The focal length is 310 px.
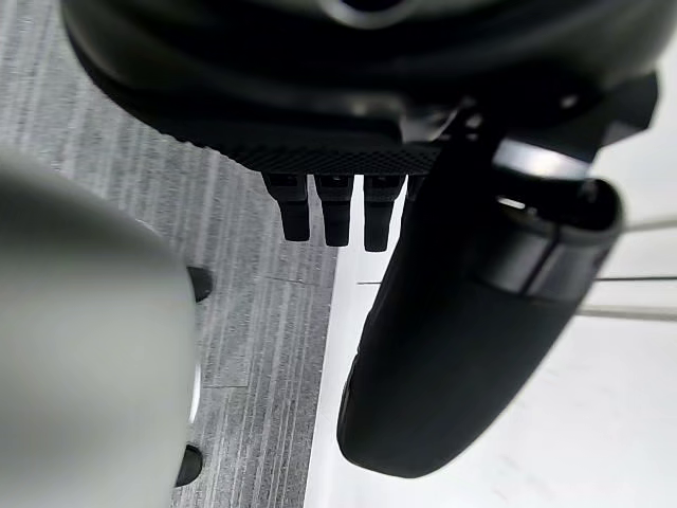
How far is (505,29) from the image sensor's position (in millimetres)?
38

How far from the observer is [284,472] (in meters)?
0.631

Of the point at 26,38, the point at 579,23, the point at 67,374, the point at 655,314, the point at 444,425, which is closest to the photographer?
the point at 579,23

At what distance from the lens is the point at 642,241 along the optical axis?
0.233 meters

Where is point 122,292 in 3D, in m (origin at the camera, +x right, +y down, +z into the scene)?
(-0.108, 0.011, 0.148)

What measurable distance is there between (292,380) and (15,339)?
0.581m

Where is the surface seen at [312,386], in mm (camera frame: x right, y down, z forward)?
(-86, 248, 664)

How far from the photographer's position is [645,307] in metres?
0.226

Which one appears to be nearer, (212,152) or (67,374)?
(67,374)

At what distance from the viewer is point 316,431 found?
0.654 m

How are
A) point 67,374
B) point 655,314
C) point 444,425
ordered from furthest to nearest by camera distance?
point 655,314, point 67,374, point 444,425

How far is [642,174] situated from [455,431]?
0.286 metres

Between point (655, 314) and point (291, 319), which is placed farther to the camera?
point (291, 319)

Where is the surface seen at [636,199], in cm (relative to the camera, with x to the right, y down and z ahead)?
(21.5, -5.3, 24.0)

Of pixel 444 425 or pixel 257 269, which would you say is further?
pixel 257 269

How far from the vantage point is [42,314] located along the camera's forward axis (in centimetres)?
11.3

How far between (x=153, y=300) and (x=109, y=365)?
4.3 cm

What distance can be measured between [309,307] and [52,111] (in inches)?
20.36

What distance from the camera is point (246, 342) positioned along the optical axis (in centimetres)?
60.9

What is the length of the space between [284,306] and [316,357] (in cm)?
13.1

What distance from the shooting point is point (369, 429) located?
6.5 cm

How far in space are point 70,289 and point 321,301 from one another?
55.8cm

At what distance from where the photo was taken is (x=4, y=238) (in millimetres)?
115
